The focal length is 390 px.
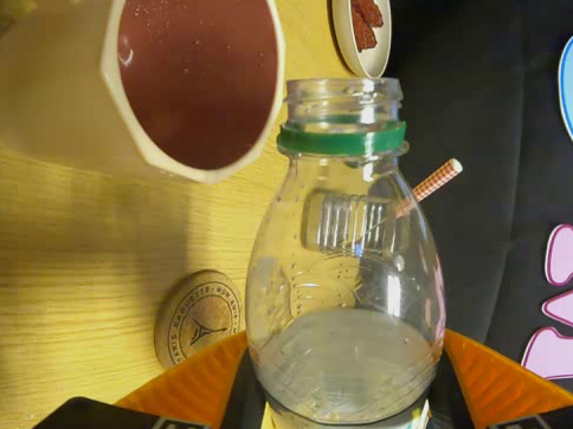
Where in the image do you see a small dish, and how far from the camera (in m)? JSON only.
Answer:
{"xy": [364, 14], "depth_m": 0.509}

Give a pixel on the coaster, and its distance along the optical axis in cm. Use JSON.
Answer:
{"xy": [197, 317], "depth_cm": 29.4}

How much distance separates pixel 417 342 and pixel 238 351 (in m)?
0.06

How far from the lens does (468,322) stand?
1.961 feet

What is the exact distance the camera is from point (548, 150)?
0.53m

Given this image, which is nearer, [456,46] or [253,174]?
[253,174]

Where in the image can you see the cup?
(174, 67)

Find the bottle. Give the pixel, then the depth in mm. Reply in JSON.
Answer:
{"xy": [343, 287], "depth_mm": 94}

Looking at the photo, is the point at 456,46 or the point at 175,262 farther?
the point at 456,46

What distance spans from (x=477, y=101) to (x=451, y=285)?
37.0 cm

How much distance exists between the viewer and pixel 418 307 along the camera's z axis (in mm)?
97

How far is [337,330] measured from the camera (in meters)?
0.10

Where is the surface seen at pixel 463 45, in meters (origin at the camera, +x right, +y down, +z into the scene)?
(0.314, -0.349, 0.585)

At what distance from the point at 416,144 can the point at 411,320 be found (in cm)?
59.3

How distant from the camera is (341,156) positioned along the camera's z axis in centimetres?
8.8

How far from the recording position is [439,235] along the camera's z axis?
0.62 meters

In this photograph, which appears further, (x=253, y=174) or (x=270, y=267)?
(x=253, y=174)

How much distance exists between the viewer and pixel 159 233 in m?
0.27

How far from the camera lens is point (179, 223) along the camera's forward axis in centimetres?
28.6

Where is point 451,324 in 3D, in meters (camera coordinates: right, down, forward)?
(0.278, 0.229, 0.611)

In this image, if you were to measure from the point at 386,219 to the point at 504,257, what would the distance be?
0.59 metres
